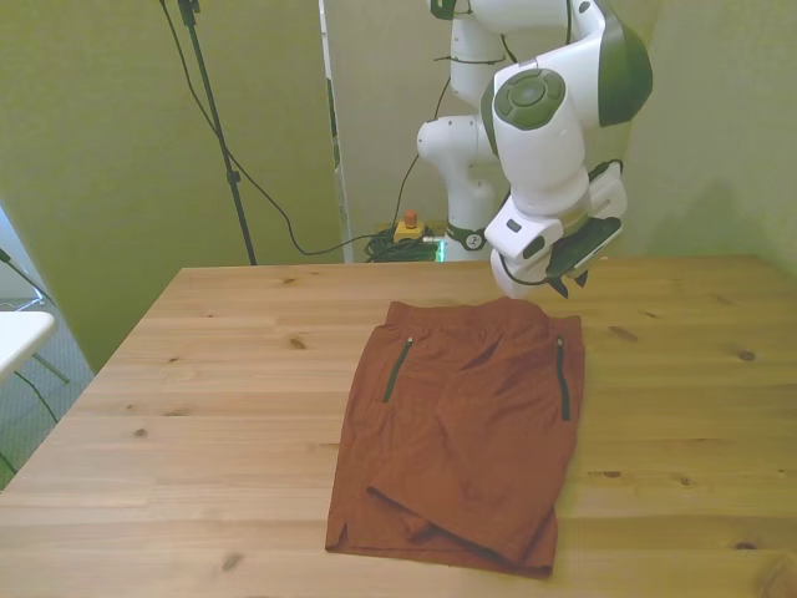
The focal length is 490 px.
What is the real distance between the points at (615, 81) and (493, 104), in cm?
13.5
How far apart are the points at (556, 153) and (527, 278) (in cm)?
18.6
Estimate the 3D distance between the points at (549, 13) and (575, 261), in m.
0.324
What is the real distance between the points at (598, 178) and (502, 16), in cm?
26.4
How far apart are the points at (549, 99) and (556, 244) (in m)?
0.206
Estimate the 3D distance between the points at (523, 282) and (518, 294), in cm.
1.9
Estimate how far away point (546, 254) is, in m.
0.621
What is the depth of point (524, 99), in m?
0.473
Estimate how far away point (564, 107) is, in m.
0.464
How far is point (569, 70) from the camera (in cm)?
52.3
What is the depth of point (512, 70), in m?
0.547
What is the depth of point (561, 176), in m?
0.506
